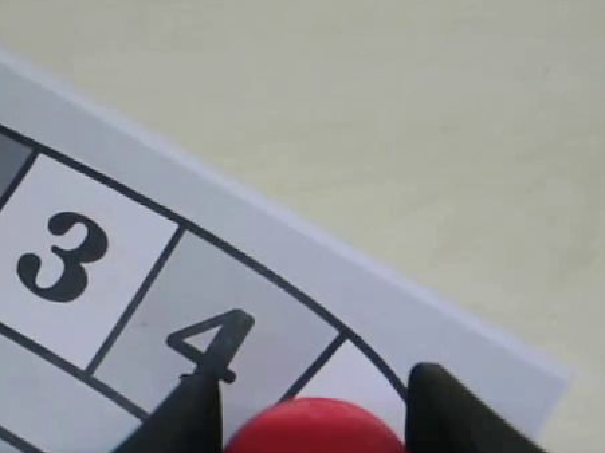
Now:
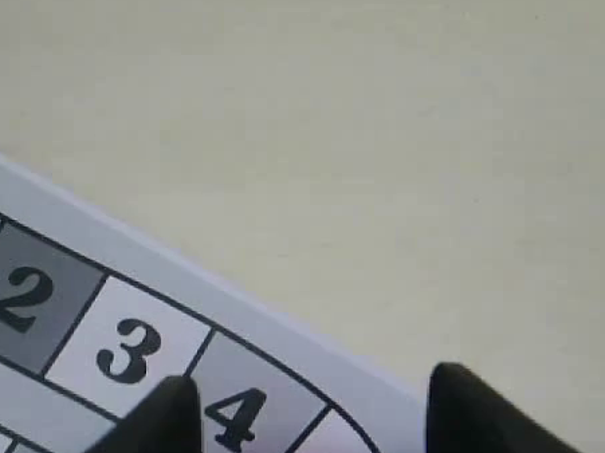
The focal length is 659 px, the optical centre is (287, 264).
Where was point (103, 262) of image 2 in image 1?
[32, 135]
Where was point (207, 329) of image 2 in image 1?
[173, 227]
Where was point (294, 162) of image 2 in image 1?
[300, 10]
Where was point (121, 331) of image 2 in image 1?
[53, 229]
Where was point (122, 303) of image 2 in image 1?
[57, 191]
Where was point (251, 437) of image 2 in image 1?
[231, 378]
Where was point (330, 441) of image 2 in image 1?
[341, 383]
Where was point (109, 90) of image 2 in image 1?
out of view
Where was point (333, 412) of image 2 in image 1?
[348, 343]
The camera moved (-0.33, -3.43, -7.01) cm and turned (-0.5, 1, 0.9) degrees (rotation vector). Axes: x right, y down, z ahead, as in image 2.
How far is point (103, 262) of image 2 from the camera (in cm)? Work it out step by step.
In image 1: (32, 135)
Lens distortion: small
Without the rotation = (32, 135) rotated by (0.5, -1, -0.9) degrees = (16, 132)
Shift in y = 132 - 262 = -130 px
Pixels from centre = 132 - 264 = -132 px
Depth = (focal length × move down - pixels from centre × move ahead) / shift = (659 × (-3.43) - (-132) × (-7.01)) / (-130) = (-2260.37 - 925.32) / (-130) = -3185.69 / (-130) = 24.5 cm
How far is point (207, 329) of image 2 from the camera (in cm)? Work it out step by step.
In image 1: (173, 227)
Lens distortion: small
Without the rotation = (173, 227) rotated by (0.5, -1, -0.9) degrees = (160, 223)
Shift in y = 223 - 329 = -106 px
Pixels from centre = 223 - 264 = -41 px
Depth = (focal length × move down - pixels from centre × move ahead) / shift = (659 × (-3.43) - (-41) × (-7.01)) / (-106) = (-2260.37 - 287.41) / (-106) = -2547.78 / (-106) = 24.0 cm
